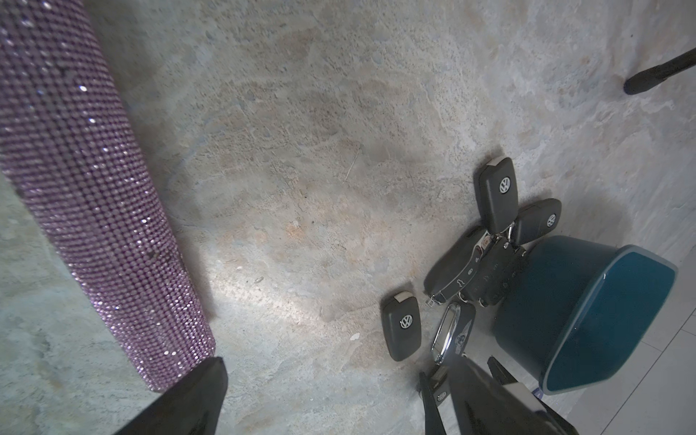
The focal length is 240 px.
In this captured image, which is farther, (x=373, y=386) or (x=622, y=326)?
(x=622, y=326)

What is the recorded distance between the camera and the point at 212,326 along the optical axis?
0.157m

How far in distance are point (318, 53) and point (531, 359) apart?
0.323 m

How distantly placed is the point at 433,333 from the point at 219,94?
10.42 inches

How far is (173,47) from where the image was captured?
0.359 feet

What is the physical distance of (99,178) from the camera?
3.44 inches

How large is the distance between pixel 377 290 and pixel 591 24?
0.274 meters

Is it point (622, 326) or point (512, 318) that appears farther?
point (622, 326)

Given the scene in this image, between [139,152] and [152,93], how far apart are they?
0.030m

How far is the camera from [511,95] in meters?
0.195

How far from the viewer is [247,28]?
11.8 cm

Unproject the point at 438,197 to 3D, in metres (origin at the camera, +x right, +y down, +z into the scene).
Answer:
(0.082, -0.023, 0.199)

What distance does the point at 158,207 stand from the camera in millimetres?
109

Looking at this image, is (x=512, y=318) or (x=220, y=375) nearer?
(x=220, y=375)

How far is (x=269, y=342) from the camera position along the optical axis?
0.581 feet

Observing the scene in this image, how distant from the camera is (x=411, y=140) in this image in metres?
0.172

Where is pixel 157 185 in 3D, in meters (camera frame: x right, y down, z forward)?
(-0.092, -0.020, 0.123)
